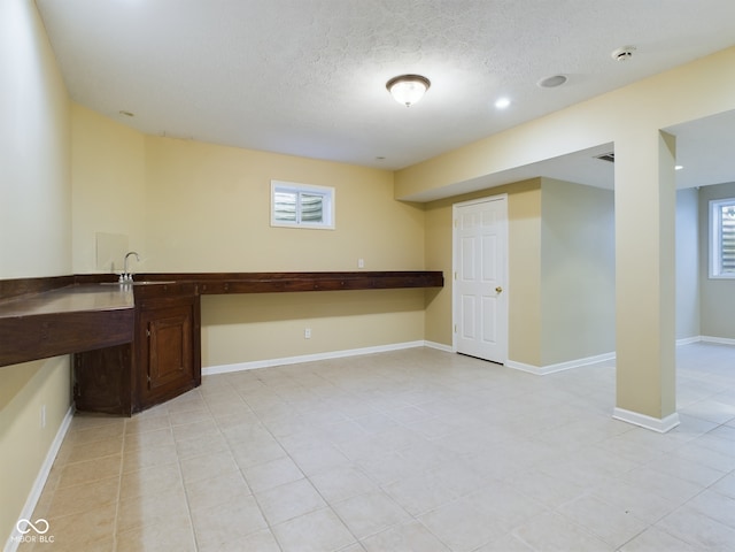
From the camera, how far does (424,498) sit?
1.95m

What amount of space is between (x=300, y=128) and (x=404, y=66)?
1487 mm

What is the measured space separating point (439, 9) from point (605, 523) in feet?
8.81

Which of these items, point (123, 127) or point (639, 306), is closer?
point (639, 306)

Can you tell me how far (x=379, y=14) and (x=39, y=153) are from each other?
7.00ft

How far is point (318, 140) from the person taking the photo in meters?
4.19

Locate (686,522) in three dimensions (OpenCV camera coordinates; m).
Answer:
(1.47, 1.14, 1.77)

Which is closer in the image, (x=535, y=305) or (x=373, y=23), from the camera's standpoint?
(x=373, y=23)

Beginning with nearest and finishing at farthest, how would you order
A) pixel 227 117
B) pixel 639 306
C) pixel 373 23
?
1. pixel 373 23
2. pixel 639 306
3. pixel 227 117

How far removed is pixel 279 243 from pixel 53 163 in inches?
93.7

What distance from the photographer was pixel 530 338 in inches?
170

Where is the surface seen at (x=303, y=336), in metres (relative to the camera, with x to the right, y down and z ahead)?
(-0.81, 0.76, 4.85)

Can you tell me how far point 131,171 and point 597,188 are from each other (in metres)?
5.34

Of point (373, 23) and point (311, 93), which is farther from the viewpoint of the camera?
point (311, 93)

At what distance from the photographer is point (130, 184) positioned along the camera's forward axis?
3852 mm

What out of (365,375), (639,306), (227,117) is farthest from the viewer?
(365,375)

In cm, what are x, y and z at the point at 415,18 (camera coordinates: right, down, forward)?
(27, -144, 214)

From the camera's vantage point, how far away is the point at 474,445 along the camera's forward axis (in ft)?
8.30

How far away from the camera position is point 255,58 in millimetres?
2549

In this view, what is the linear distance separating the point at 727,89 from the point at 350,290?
3802 mm

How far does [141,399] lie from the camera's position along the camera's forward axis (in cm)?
313

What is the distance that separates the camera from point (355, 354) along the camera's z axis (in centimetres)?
520

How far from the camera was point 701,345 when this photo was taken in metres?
5.84
